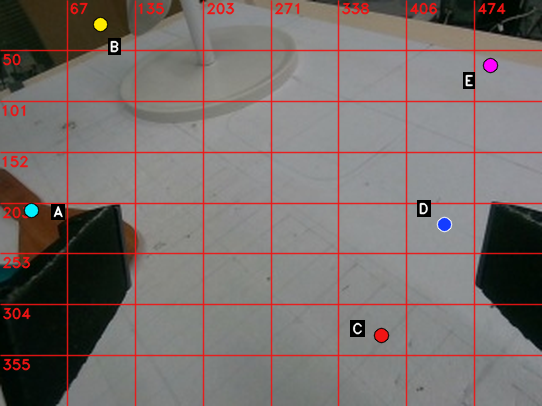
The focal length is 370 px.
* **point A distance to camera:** 11.4 in
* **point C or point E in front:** Point C
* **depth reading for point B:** 62.6 in
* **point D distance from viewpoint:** 8.8 in
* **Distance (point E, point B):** 67.1 in
